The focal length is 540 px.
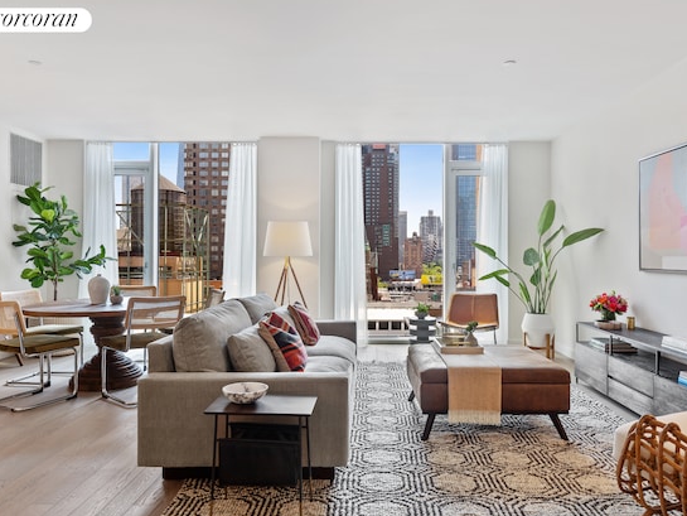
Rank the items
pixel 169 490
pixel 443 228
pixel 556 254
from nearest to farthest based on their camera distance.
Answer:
pixel 169 490, pixel 556 254, pixel 443 228

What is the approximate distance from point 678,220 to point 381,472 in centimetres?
288

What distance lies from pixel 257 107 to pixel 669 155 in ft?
11.9

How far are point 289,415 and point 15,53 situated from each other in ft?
11.4

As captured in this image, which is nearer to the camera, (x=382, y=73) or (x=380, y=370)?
(x=382, y=73)

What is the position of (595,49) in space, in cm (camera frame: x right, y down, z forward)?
(177, -146, 373)

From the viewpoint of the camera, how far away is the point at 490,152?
22.6 ft

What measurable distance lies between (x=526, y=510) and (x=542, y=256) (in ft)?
15.4

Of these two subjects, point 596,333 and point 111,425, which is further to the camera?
point 596,333

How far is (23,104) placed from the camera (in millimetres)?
5268

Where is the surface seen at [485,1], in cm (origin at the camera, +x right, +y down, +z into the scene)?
(82, -146, 305)

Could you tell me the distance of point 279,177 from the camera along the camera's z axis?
6589mm

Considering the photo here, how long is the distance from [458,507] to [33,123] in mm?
5948

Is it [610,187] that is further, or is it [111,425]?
[610,187]

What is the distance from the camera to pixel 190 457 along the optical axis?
2.68m

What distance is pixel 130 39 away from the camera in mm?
3669

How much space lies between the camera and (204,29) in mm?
3500

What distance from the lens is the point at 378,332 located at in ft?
23.5

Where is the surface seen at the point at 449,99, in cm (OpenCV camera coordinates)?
(98, -147, 496)

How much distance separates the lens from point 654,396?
3.51 metres

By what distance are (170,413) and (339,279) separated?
431cm

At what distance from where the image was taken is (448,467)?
290 cm

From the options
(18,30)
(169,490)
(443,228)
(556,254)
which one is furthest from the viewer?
(443,228)
